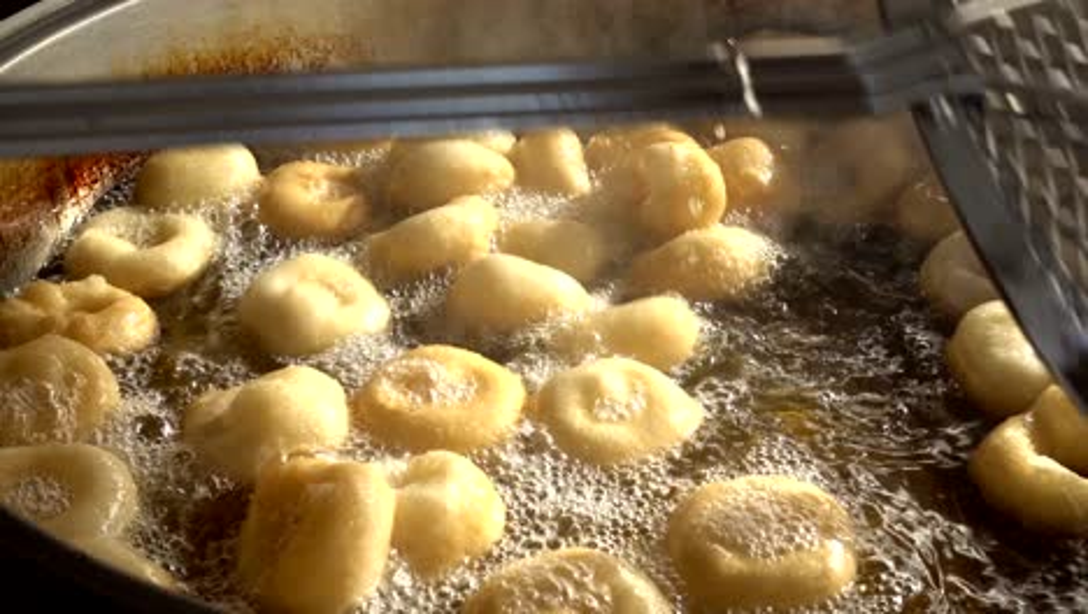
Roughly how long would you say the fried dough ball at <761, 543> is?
6 centimeters.
